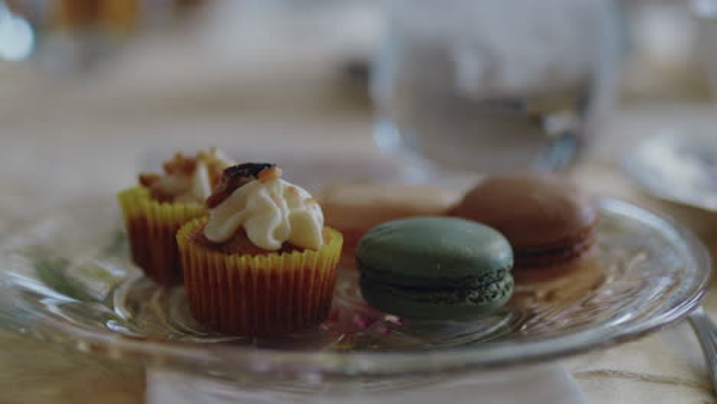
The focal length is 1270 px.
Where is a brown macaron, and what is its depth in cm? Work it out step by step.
Position in the image: (533, 216)
Edges: (466, 195), (593, 236)
Size in pixels = √((593 - 466)² + (236 - 195)²) = 133 px
True size ≈ 4.3 cm
Depth = focal length · true size / size in pixels = 1270 · 4.3 / 133 = 41.1 cm
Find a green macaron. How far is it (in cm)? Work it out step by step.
Position in the image: (435, 268)
Edges: (357, 263), (509, 271)
Size in pixels = √((509 - 357)² + (271 - 263)²) = 152 px
True size ≈ 4.4 cm
Depth = focal length · true size / size in pixels = 1270 · 4.4 / 152 = 36.8 cm
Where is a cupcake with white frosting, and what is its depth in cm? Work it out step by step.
Position in the image: (259, 256)
Edges: (255, 164), (262, 335)
Size in pixels = √((262 - 255)² + (335 - 164)²) = 171 px
True size ≈ 4.9 cm
Depth = focal length · true size / size in pixels = 1270 · 4.9 / 171 = 36.4 cm
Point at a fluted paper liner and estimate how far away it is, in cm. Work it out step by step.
Position in the image: (258, 285)
Edges: (184, 282), (333, 289)
Size in pixels = √((333 - 184)² + (289 - 282)²) = 149 px
True size ≈ 4.2 cm
Depth = focal length · true size / size in pixels = 1270 · 4.2 / 149 = 35.8 cm
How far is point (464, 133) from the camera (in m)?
0.539
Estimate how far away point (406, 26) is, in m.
0.545
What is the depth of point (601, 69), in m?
0.545
